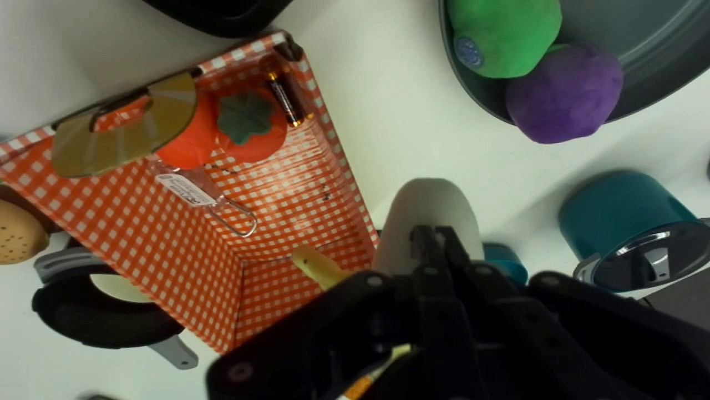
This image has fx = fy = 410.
How far is the spot at pixel [79, 91] from me, looking through this camera?
29.3 centimeters
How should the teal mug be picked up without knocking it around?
Approach it slowly and grip it gently but firmly around its body, keeping clear of the things nearby.
How far away from the viewer does the red toy tomato seen at [252, 128] sit?
27.1 centimeters
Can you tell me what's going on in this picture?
A dark gripper reaches over a white surface holding a red-and-white checkered container with toy-like food and a battery inside, surrounded by pans, a teal mug and green and purple ball-like objects.
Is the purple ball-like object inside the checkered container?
No, it's in the dark pan.
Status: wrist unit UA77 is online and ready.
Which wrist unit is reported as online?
The wrist unit reported as online is UA77.
Estimate depth: the spot at pixel [444, 75].
32.2 centimeters
